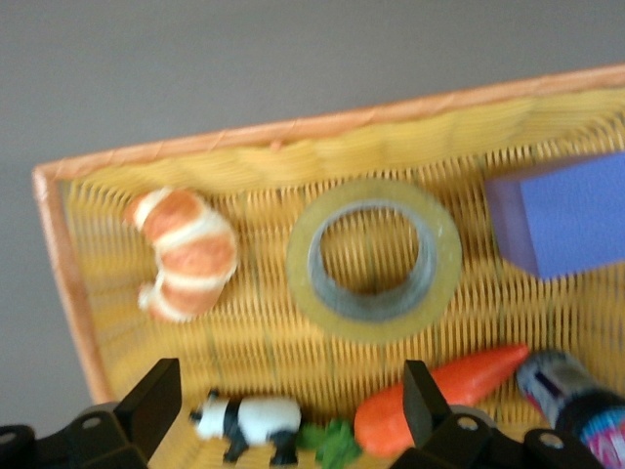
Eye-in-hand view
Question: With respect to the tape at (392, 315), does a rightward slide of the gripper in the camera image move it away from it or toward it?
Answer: Toward it.

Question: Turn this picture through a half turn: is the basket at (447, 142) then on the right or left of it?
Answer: Left.

